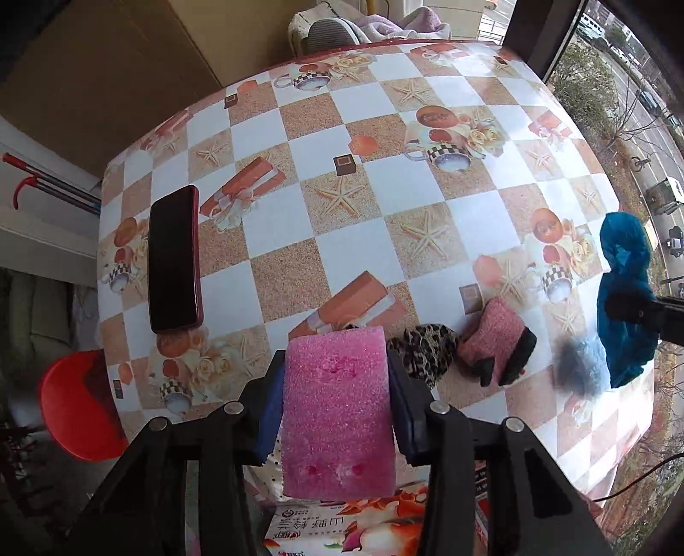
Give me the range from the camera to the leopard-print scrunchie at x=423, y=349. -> 18.9 centimeters, roughly.
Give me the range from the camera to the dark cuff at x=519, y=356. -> 15.6 centimeters, roughly.
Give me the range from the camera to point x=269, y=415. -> 7.8 centimeters, roughly.
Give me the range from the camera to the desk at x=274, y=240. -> 24.1 centimeters, roughly.
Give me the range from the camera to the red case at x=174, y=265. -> 24.2 centimeters, roughly.
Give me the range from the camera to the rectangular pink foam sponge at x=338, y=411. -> 9.0 centimeters, roughly.
